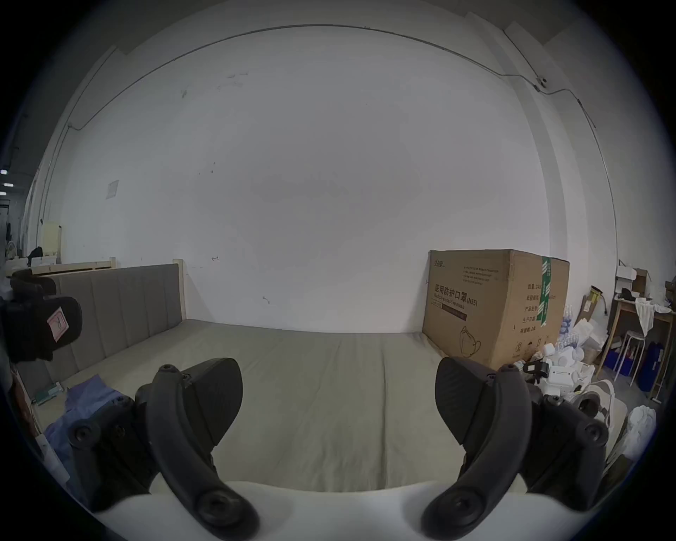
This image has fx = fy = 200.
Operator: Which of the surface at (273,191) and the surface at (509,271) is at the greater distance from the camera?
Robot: surface at (273,191)
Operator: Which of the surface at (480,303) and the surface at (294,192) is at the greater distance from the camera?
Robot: surface at (294,192)
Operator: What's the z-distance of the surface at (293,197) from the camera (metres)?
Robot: 1.021
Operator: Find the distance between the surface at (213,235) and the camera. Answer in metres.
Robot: 1.019
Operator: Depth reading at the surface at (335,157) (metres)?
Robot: 1.008
